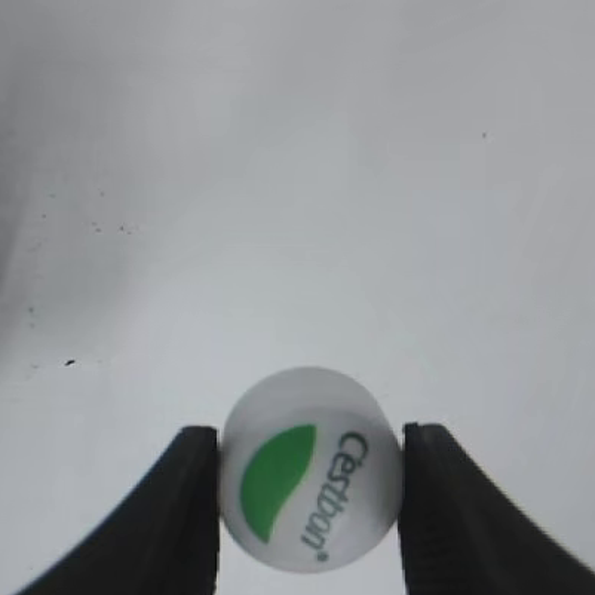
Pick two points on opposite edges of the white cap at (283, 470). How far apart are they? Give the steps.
True span ≈ 2.8 cm
Opposite edges: (220, 470), (402, 470)
Apparent span = 402 - 220 = 182 px
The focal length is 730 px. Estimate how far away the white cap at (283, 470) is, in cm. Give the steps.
Depth = focal length * true span / apparent span = 730 * 2.8 / 182 = 11.2 cm
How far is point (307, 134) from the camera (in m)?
0.283
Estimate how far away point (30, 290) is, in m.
0.294
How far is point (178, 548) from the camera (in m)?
0.088
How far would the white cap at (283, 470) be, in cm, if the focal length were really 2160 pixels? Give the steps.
Depth = focal length * true span / apparent span = 2160 * 2.8 / 182 = 33.2 cm
